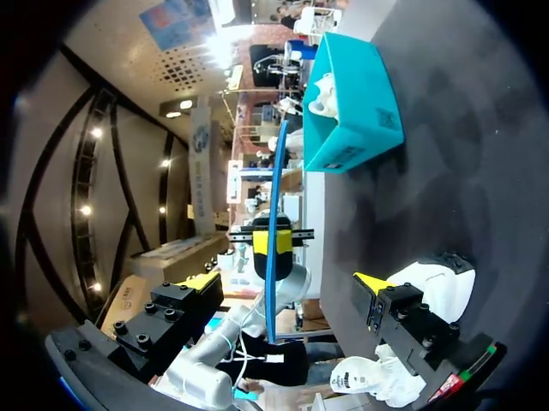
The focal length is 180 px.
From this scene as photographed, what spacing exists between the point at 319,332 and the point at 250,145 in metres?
6.284

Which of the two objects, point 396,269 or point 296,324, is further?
point 296,324

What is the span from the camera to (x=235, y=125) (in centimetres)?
591.6

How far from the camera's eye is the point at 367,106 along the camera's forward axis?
0.869ft

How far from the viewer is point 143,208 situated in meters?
4.457

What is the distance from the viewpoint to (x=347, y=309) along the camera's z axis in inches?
20.19

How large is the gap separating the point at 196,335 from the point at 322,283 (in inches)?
33.67

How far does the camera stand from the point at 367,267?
0.425 m

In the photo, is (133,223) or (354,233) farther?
(133,223)

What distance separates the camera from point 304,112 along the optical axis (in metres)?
0.618

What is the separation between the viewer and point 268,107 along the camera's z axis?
5628 mm

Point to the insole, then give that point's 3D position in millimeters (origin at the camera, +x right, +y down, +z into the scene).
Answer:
[274,223], at (-12, 12, 175)

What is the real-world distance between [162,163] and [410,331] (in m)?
7.252

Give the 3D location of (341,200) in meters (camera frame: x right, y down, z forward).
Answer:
(0.198, -0.035, 0.633)

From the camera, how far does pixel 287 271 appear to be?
307mm

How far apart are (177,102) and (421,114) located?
7.418 metres

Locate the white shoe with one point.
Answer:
(433, 287)

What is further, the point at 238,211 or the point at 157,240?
the point at 238,211

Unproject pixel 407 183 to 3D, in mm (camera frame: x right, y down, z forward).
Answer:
(225, -50, 279)
